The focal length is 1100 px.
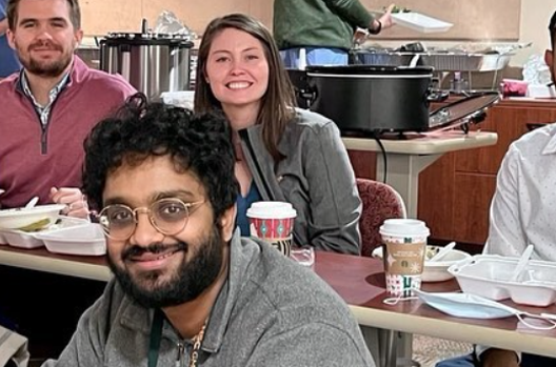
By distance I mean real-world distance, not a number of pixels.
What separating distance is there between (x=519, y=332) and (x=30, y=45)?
1961 millimetres

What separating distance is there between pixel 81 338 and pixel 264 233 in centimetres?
54

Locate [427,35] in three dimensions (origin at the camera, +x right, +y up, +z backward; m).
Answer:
(0.90, 0.90, -6.73)

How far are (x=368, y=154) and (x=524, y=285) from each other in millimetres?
2622

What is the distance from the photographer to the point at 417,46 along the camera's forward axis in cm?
614

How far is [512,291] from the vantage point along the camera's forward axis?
2010mm

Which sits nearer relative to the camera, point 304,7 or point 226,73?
point 226,73

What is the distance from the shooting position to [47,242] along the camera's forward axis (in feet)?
8.25

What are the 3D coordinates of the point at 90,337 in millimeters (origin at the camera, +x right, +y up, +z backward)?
(-287, -235, -1674)

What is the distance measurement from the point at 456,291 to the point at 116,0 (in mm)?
6454

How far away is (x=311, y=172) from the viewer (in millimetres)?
2853

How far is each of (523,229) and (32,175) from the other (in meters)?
1.48

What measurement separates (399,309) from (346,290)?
0.17 m

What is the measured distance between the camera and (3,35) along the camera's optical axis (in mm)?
4475

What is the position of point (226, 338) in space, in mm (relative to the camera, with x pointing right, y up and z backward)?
(-69, -208, -1482)

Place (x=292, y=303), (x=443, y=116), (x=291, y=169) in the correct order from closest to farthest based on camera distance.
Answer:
(x=292, y=303)
(x=291, y=169)
(x=443, y=116)

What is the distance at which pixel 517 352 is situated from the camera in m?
2.19

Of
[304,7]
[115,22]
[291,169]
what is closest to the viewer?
[291,169]

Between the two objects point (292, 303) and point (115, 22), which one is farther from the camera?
point (115, 22)

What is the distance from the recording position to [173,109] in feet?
5.02

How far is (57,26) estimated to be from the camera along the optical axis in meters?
3.34

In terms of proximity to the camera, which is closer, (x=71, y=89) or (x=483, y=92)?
(x=71, y=89)

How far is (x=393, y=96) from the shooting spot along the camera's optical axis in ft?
12.6
